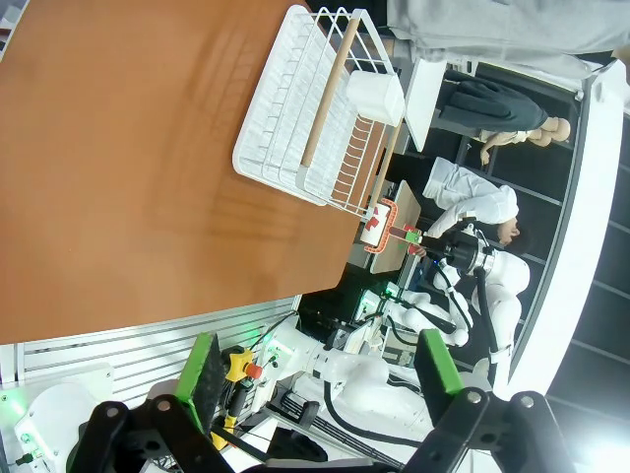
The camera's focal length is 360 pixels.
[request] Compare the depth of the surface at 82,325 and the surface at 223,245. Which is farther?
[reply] The surface at 223,245 is further away.
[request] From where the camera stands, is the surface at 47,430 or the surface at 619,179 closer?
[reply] It's the surface at 47,430.
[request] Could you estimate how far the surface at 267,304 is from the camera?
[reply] Maybe 1046 millimetres.
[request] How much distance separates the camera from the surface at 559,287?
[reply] I'd estimate 2819 millimetres.
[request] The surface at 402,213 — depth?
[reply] Roughly 2109 millimetres from the viewpoint.
